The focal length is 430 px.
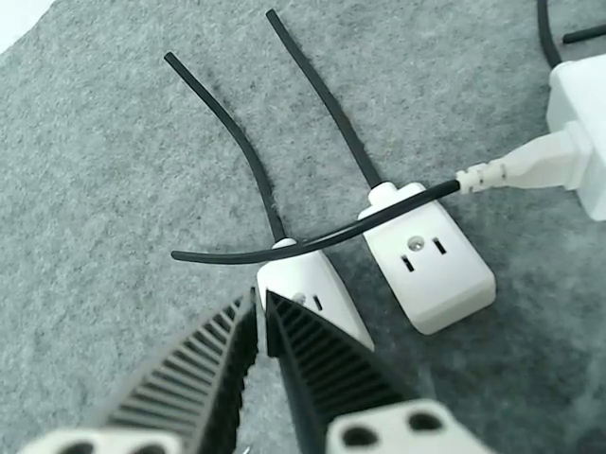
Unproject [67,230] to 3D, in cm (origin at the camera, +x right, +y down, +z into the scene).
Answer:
(-14.0, 0.1, 25.7)

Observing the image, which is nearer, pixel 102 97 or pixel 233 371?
pixel 233 371

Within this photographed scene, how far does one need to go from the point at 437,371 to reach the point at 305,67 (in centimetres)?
15.7

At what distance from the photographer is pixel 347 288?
0.17m

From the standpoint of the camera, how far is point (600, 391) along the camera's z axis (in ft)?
0.42

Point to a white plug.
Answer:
(530, 165)

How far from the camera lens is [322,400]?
0.265 ft

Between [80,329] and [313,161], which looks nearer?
[313,161]

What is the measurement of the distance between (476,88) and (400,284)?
95mm

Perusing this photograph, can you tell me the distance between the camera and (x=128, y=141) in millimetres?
264

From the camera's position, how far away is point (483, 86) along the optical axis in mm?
180

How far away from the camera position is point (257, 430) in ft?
0.55

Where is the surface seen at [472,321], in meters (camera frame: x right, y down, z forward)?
(0.060, 0.032, 0.150)

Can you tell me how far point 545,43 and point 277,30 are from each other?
0.429 ft

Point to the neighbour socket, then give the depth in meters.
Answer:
(431, 266), 0.143 meters

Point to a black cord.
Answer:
(313, 243)

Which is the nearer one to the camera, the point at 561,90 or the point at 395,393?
the point at 395,393

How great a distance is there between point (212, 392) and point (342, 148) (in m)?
0.14

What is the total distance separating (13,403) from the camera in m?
0.23

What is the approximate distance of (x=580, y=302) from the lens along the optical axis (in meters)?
0.14
